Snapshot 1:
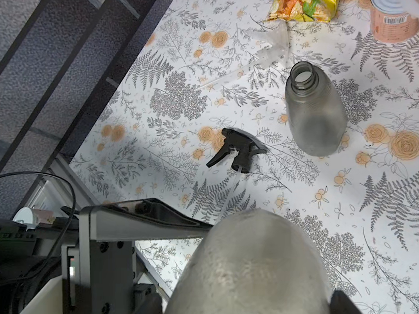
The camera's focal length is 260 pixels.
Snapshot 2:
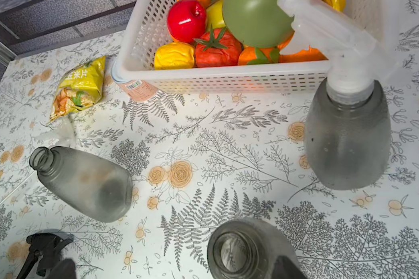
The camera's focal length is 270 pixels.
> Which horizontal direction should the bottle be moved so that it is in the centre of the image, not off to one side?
Right
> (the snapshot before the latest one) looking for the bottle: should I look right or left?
Right
